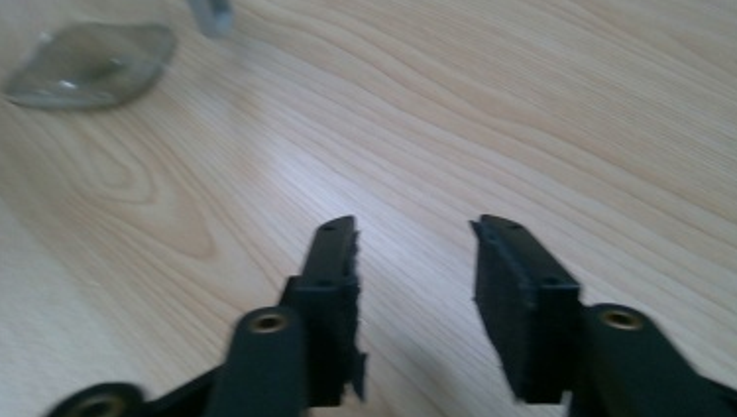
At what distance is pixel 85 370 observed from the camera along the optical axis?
129 mm

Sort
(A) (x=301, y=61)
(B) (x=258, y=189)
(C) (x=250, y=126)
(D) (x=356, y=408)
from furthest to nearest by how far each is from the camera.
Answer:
(A) (x=301, y=61) → (C) (x=250, y=126) → (B) (x=258, y=189) → (D) (x=356, y=408)

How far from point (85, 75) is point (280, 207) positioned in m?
0.12

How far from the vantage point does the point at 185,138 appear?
0.606 ft

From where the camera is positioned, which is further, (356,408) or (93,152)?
(93,152)

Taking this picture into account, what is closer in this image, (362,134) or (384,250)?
(384,250)

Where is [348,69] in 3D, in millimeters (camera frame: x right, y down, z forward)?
(-9, -67, 210)

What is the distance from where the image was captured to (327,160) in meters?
0.18

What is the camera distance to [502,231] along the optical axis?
87 mm

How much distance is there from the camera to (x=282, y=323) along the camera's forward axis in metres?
0.07

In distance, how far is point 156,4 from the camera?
0.25 metres

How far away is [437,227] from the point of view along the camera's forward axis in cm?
15.7

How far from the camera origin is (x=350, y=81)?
205 mm

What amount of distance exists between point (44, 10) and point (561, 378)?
1.020ft

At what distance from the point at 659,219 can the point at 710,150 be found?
0.05 meters

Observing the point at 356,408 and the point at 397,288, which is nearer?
the point at 356,408

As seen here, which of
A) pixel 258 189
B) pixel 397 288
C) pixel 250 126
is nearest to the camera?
pixel 397 288

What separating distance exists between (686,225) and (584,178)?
4.0 centimetres

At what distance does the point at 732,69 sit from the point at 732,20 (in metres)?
0.05

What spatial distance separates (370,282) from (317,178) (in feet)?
0.16

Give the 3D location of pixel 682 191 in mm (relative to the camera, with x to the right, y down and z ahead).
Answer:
(124, -7, 164)

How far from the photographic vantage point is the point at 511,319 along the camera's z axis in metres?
0.07

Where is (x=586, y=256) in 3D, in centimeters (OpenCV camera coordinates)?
(7.8, 1.7, 14.9)
